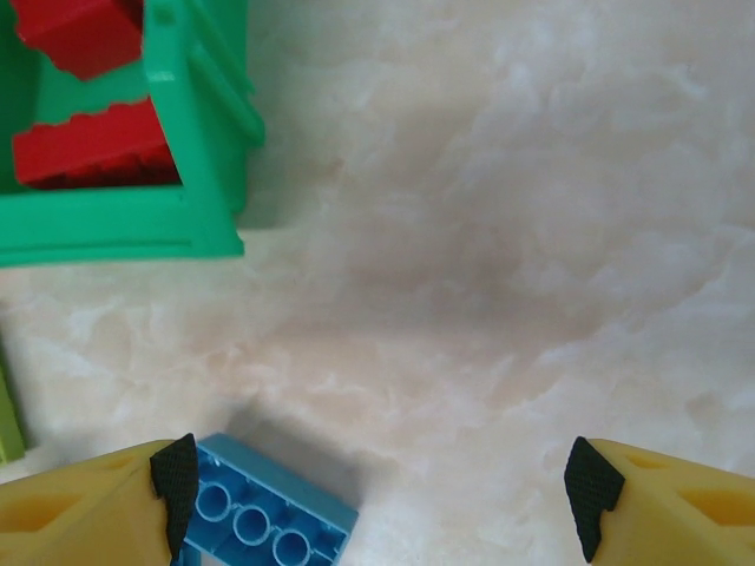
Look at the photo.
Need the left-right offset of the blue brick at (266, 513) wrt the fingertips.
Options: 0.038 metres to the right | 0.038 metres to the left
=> 0.038 metres to the left
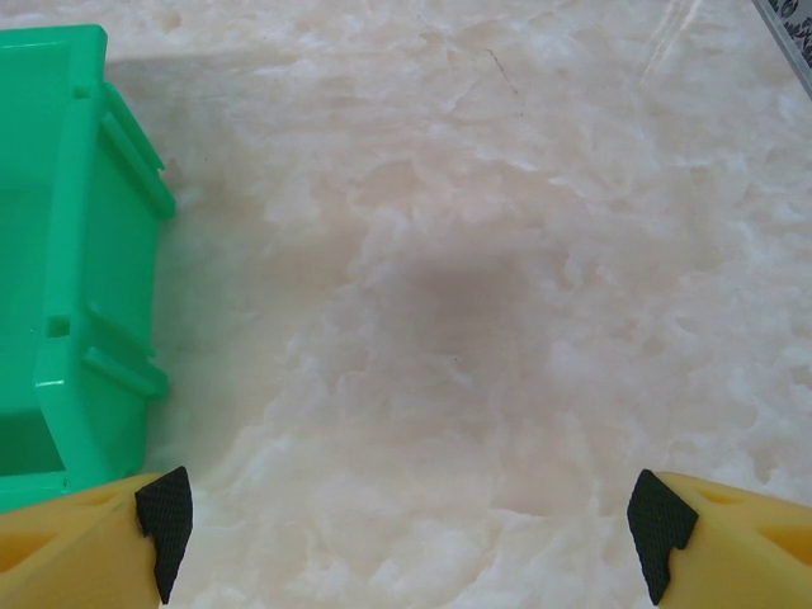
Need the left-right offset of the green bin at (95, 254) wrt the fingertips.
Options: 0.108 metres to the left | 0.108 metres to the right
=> 0.108 metres to the left
